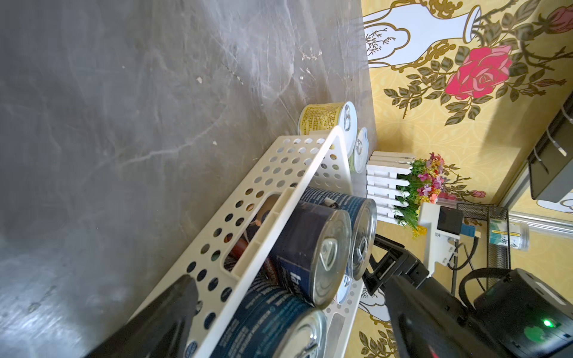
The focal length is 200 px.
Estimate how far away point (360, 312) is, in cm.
78.3
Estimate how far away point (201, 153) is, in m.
0.17
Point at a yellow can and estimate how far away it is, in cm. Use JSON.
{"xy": [323, 116], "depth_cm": 26.9}
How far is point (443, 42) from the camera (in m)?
0.45
